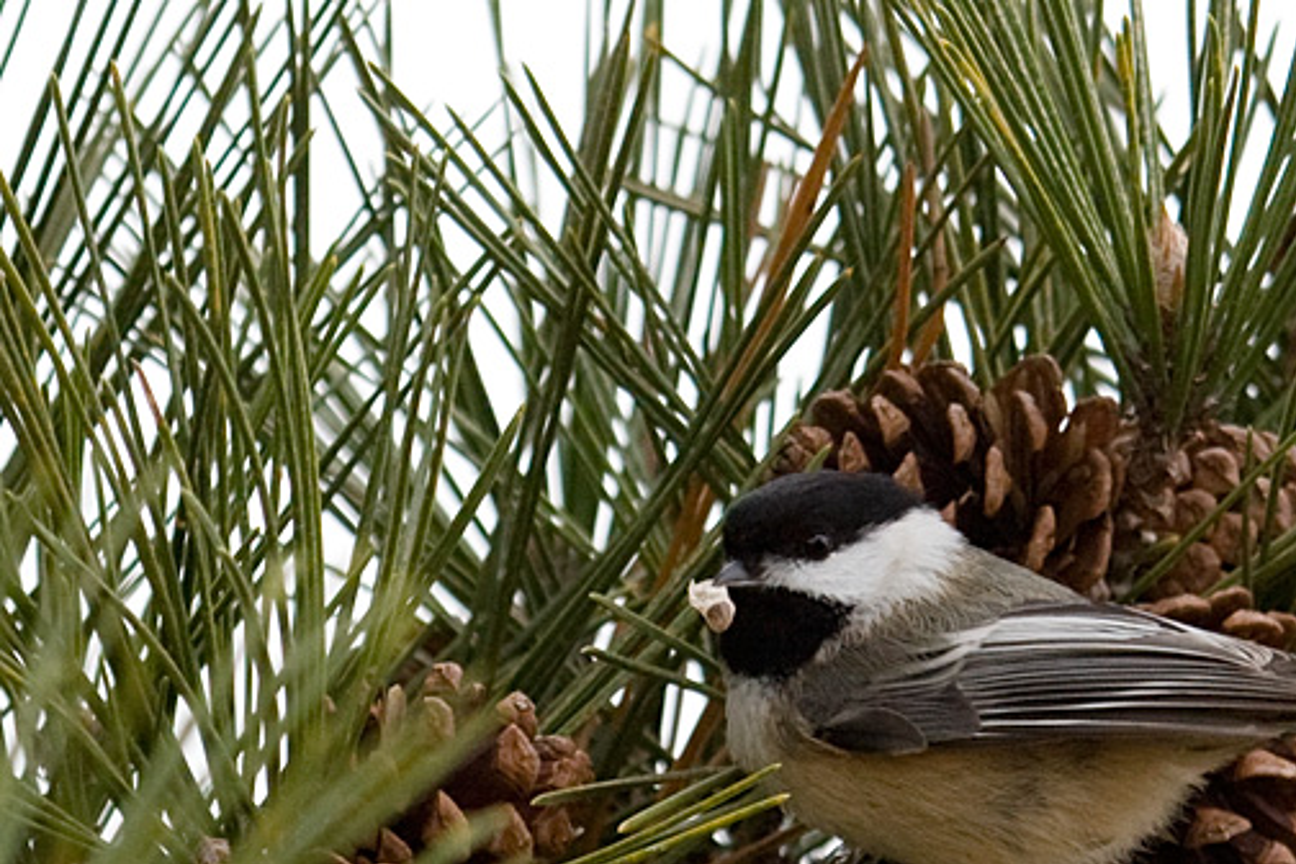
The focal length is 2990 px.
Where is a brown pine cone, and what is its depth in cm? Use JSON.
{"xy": [986, 459], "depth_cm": 40.6}
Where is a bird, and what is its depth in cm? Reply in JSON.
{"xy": [999, 695], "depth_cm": 46.6}
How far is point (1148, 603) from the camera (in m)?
0.42
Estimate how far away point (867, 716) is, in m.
0.46
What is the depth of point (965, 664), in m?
0.47
